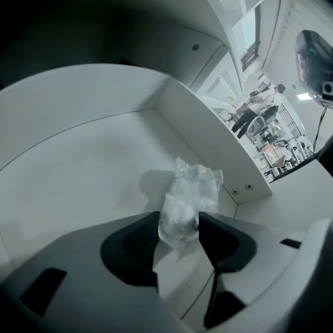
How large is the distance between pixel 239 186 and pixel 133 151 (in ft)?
0.651

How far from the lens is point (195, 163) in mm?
178

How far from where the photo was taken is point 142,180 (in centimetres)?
12.5

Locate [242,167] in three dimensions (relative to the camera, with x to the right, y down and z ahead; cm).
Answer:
(13.1, 0.1, 14.0)

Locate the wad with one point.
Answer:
(190, 193)

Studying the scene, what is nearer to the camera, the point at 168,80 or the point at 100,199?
the point at 100,199

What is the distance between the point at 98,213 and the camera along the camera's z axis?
0.291ft

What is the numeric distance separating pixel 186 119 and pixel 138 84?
0.337 ft

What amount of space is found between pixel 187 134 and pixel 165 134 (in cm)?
4.2

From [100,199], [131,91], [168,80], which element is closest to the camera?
[100,199]

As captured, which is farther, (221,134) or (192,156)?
(192,156)

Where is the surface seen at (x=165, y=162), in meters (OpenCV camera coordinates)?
(-0.001, -0.007, 0.152)

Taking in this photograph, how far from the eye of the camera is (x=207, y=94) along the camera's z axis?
0.207 metres

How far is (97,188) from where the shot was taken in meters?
0.098

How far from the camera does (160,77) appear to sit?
0.455 feet

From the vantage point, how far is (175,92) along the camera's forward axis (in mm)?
158

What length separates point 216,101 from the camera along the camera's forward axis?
0.294 m

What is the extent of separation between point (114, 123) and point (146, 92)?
7.9cm
